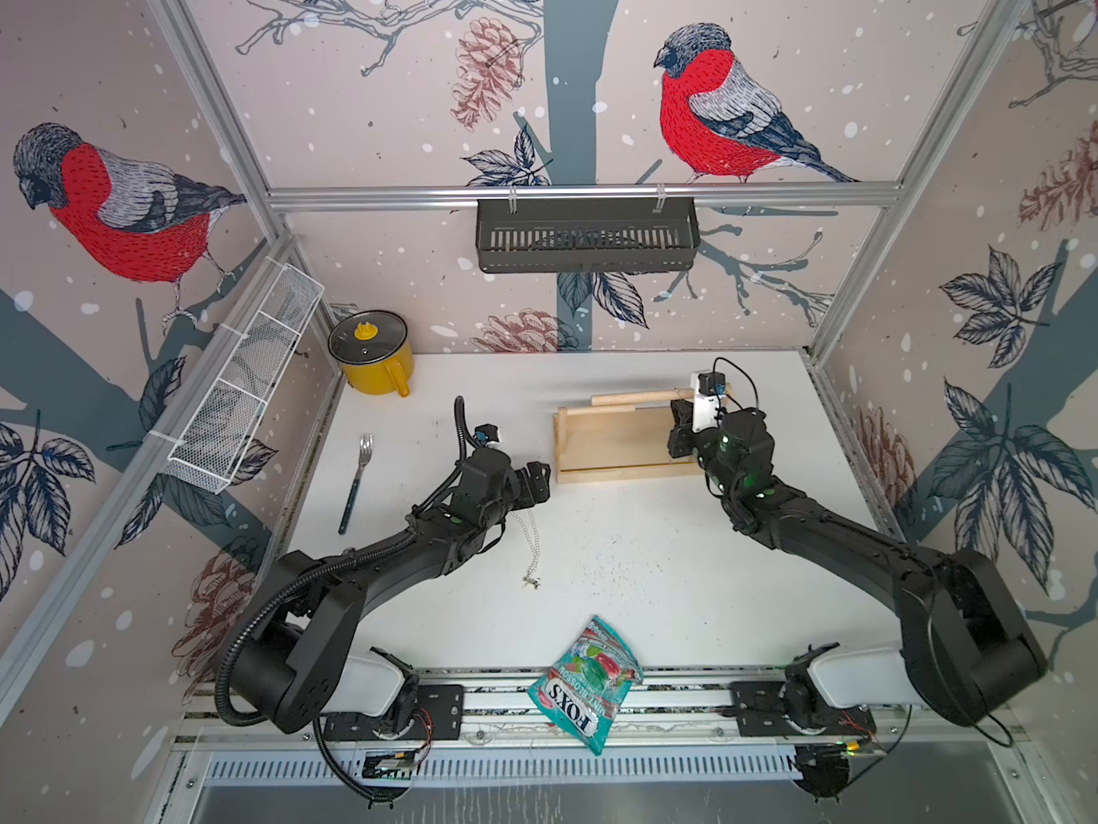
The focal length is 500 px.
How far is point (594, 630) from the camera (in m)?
0.803
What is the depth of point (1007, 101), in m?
0.718
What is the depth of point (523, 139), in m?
0.897
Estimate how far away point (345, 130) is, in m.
0.881
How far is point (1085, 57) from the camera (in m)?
0.606
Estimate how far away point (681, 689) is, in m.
0.780
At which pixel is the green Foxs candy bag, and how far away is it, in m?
(583, 693), 0.727 m
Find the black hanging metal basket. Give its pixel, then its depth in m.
(543, 235), 1.077 m
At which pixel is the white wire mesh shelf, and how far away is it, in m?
(212, 445), 0.801 m
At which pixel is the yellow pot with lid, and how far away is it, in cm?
(374, 351), 108.3 cm
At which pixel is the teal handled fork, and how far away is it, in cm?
(366, 440), 105.5 cm
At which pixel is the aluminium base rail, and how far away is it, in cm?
(498, 706), 76.2 cm
